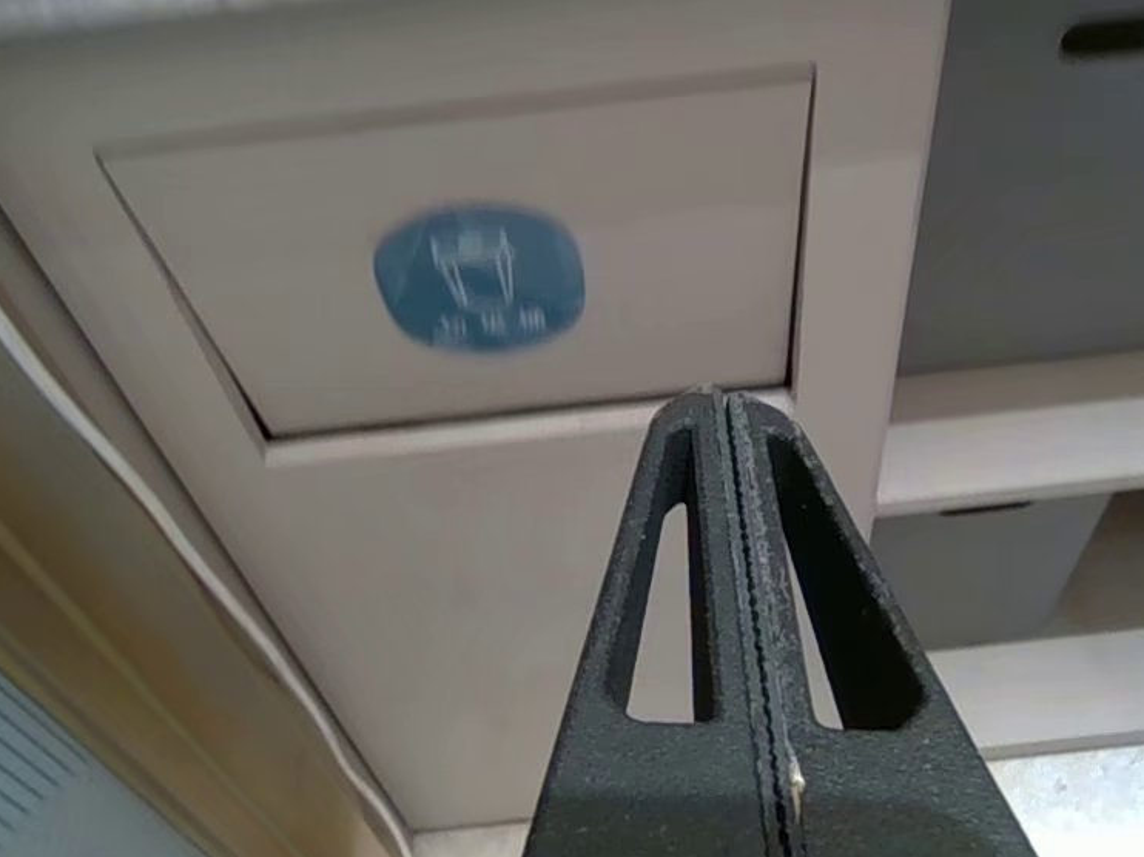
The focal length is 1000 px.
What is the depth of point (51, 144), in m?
0.386
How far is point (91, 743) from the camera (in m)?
0.566
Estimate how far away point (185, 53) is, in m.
0.366
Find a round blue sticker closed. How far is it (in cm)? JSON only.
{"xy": [480, 279], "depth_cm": 47.1}
